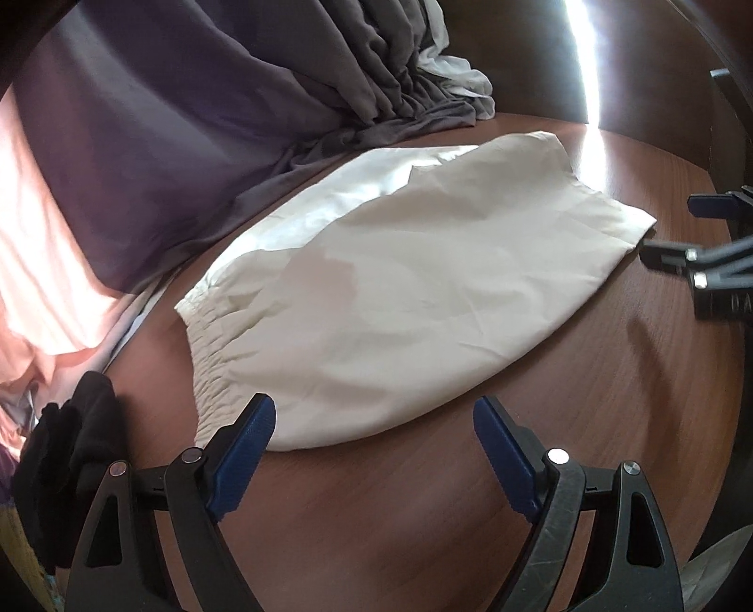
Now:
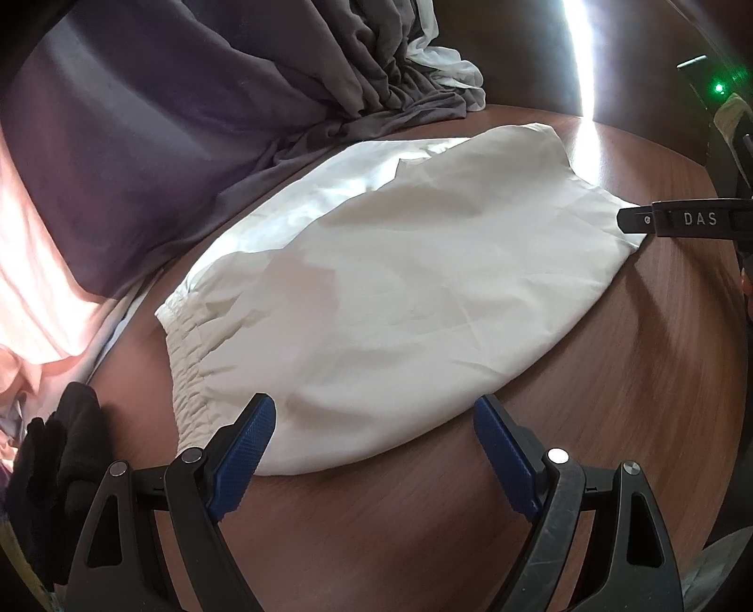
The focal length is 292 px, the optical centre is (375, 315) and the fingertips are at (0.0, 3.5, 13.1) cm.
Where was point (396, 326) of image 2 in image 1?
[408, 313]
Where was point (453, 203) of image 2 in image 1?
[461, 207]
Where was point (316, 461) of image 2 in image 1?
[334, 434]
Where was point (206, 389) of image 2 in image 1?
[228, 373]
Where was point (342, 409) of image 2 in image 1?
[359, 387]
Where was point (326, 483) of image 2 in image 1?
[342, 457]
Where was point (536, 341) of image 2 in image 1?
[535, 328]
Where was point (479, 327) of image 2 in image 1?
[483, 316]
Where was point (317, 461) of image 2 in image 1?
[335, 434]
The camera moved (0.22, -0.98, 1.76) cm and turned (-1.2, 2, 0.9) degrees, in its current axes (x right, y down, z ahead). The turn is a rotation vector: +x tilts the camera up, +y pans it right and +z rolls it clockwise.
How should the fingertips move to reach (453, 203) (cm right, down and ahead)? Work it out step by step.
Same point in image 1: (461, 207)
Lens distortion: small
Without the rotation = (461, 207) rotated by (1.2, -2, -0.9) degrees = (449, 200)
Parallax in x = 449 - 453 = -4 px, too small to triangulate
Estimated depth: about 20.1 cm
Right of the camera: about 5.8 cm
Down from the camera: about -8.4 cm
From the fingertips = (right, down, depth) - fingertips = (5.8, -8.4, 20.1) - (0.0, 3.5, 13.1) = (5.8, -11.9, 7.0) cm
If I closed now, would that point be between the fingertips? no
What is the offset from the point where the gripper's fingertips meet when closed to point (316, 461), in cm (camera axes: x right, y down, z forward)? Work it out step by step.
Same point in image 1: (334, 434)
Lens distortion: too large to triangulate
Estimated depth: about 13.4 cm
Right of the camera: about -3.1 cm
Down from the camera: about 7.5 cm
From the fingertips = (right, down, depth) - fingertips = (-3.1, 7.5, 13.4) - (0.0, 3.5, 13.1) = (-3.1, 4.0, 0.3) cm
If I closed now, would that point be between the fingertips? no
